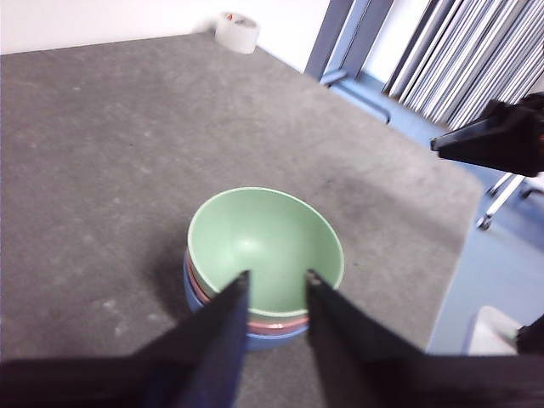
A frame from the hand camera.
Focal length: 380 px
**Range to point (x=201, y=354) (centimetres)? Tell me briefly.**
By my estimate, point (x=201, y=354) is 8 cm from the camera.

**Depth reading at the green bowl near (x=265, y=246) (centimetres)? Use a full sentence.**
The distance between the lens and the green bowl near (x=265, y=246) is 43 cm.

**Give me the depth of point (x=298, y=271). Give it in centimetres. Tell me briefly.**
The distance between the lens and point (x=298, y=271) is 41 cm.

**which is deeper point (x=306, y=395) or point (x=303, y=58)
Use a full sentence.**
Of the pair point (x=306, y=395) and point (x=303, y=58), the one farther out is point (x=303, y=58).

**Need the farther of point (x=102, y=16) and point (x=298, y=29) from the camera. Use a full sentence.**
Of point (x=102, y=16) and point (x=298, y=29), the camera is farther from point (x=298, y=29).

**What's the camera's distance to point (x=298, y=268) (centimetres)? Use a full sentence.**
Seen from the camera, point (x=298, y=268) lies at a depth of 41 cm.

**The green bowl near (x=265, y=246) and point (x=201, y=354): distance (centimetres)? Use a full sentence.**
Going straight from the green bowl near (x=265, y=246) to point (x=201, y=354) covers 35 cm.

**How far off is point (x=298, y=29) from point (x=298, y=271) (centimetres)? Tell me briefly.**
From point (x=298, y=271) to point (x=298, y=29) it is 124 cm.

